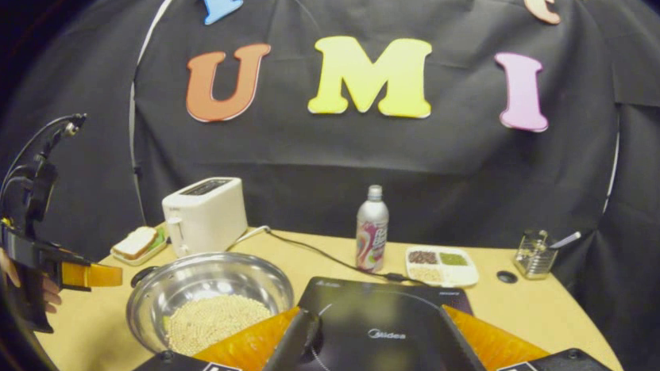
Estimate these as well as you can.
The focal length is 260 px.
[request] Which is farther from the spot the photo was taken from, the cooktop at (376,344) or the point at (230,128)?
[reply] The point at (230,128).
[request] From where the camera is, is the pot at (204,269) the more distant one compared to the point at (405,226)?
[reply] No.
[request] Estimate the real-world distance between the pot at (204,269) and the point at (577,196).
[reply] Roughly 107.1 cm.
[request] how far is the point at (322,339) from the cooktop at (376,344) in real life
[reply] Roughly 6.8 cm.
